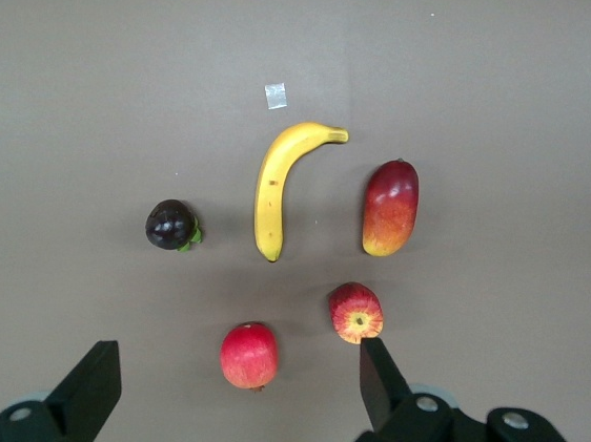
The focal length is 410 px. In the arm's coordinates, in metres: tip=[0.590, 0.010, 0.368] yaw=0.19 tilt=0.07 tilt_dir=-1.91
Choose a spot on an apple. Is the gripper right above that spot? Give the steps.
Apple: pixel (355, 311)
Going straight down, the gripper lands at: (270, 203)
Gap right in the picture ≈ 0.102 m
Gap up in the picture ≈ -0.132 m
Picture right, in the arm's axes = (cos(yaw), sin(yaw)) = (cos(0.19), sin(0.19)) = (0.982, 0.189)
Picture up, in the arm's axes = (-sin(yaw), cos(yaw)) = (-0.189, 0.982)
Move = gap right · picture right + gap up · picture up = 0.102 · (0.982, 0.189) + (-0.132) · (-0.189, 0.982) = (0.125, -0.110) m
Target = tip + move = (0.590, 0.010) + (0.125, -0.110) = (0.715, -0.100) m
Length of the move = √(0.125² + (-0.110)²) = 0.167 m
Lined up (within 0.02 m)? 0.167 ≥ 0.02, so no
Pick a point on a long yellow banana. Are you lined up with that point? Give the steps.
Long yellow banana: pixel (276, 184)
Going straight down, the gripper lands at: (270, 203)
Gap right in the picture ≈ 0.007 m
Gap up in the picture ≈ 0.023 m
Picture right, in the arm's axes = (cos(yaw), sin(yaw)) = (cos(0.19), sin(0.19)) = (0.982, 0.189)
Picture up, in the arm's axes = (-sin(yaw), cos(yaw)) = (-0.189, 0.982)
Move = gap right · picture right + gap up · picture up = 0.007 · (0.982, 0.189) + 0.023 · (-0.189, 0.982) = (0.003, 0.024) m
Target = tip + move = (0.590, 0.010) + (0.003, 0.024) = (0.593, 0.034) m
Length of the move = √(0.003² + 0.024²) = 0.024 m
Lined up (within 0.02 m)? 0.024 ≥ 0.02, so no
